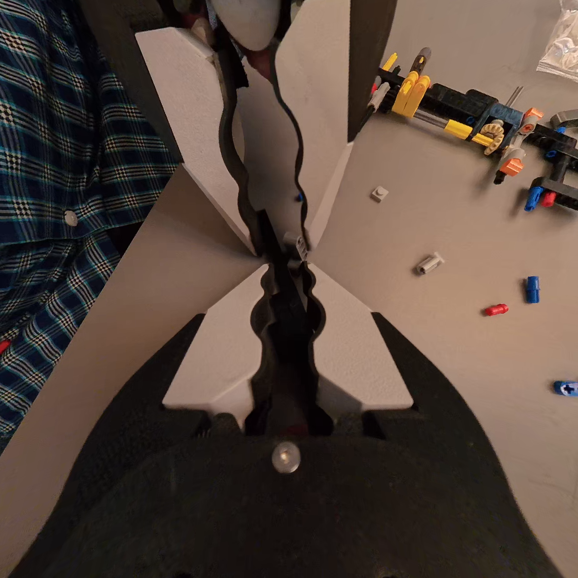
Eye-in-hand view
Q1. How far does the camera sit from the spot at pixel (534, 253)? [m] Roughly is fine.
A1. 0.15 m.

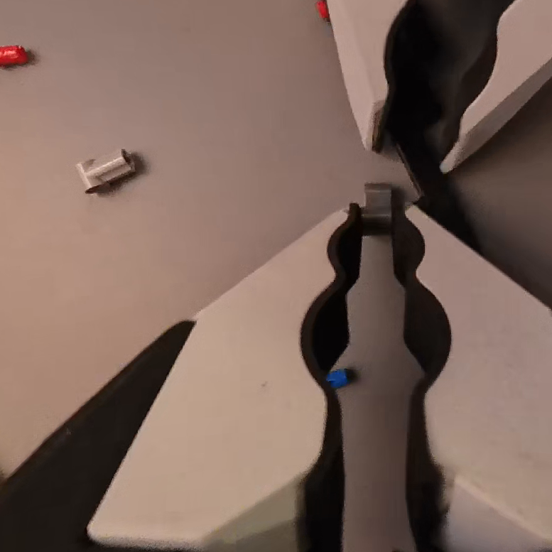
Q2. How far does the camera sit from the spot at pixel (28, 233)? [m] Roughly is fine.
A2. 0.19 m.

